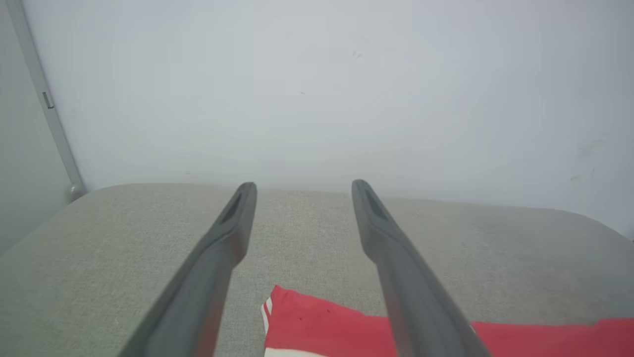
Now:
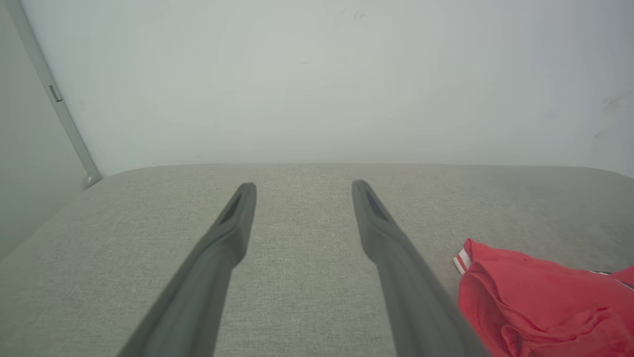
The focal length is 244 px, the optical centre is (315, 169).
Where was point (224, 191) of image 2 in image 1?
[213, 217]
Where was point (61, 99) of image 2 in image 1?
[53, 106]
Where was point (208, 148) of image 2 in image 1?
[199, 166]
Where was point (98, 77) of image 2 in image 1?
[94, 88]
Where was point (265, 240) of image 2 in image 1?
[253, 274]
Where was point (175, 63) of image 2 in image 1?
[175, 82]
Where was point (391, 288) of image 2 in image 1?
on the gripper
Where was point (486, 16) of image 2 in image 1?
[475, 65]
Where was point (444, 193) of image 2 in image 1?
[428, 232]
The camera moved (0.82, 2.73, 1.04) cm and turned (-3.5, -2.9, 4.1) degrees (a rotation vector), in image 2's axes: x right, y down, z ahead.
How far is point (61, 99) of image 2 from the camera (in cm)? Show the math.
Match in image 1: (53, 106)
Lens distortion: too large to triangulate
Depth by eye ≈ 53.5 cm
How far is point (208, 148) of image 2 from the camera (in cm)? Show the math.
Match in image 1: (199, 166)
Lens distortion: small
With the camera's turn undone = (199, 166) rotated by (3.5, 2.9, -4.1) degrees = (213, 159)
Parallax in y = 159 - 148 = 11 px
Pixels from centre = 159 - 169 = -10 px
Depth = (focal length · move down - pixels from centre · move ahead) / parallax = (244 · 2.73 - (-10) · 1.04) / 11 = (666.12 - (-10.4)) / 11 = 676.52 / 11 = 61.5 cm
